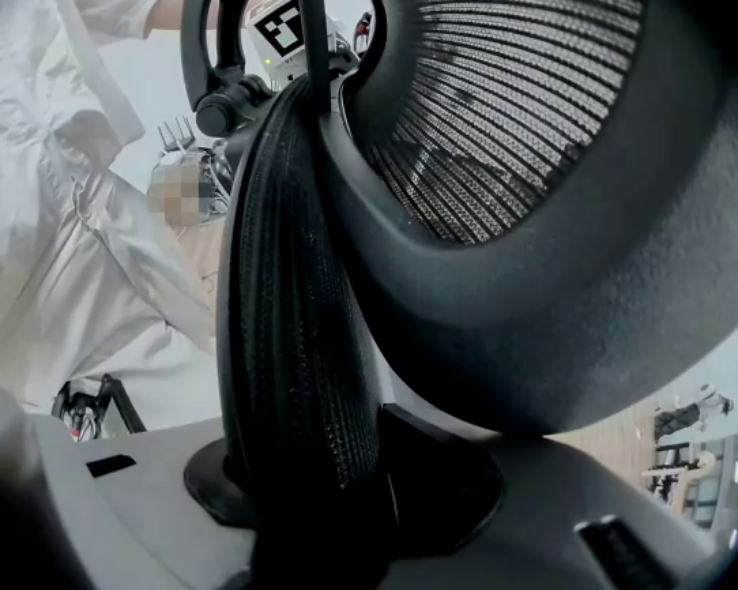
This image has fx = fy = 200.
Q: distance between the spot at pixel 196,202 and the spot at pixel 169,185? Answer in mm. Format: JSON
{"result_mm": 224}
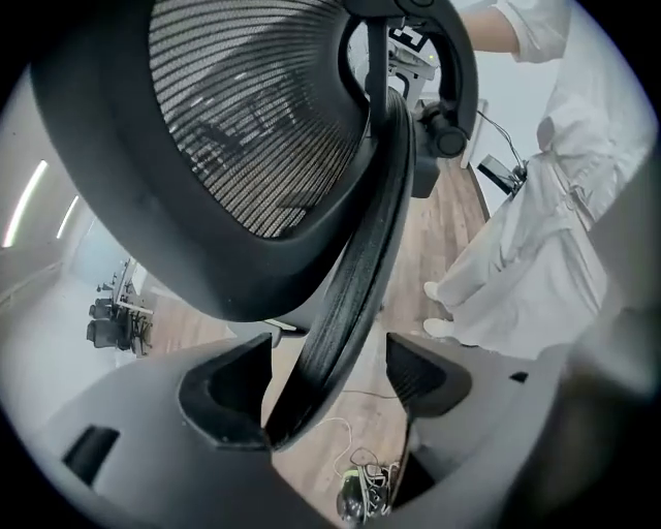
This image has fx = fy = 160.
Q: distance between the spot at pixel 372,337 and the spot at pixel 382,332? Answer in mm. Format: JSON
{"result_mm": 70}
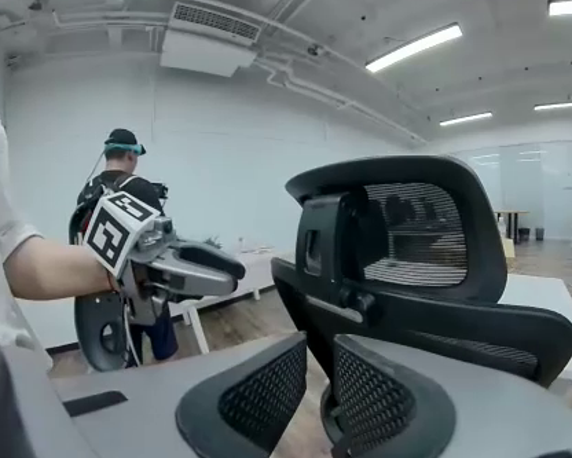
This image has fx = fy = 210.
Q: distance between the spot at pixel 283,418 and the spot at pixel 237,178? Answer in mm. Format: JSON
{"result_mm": 2492}
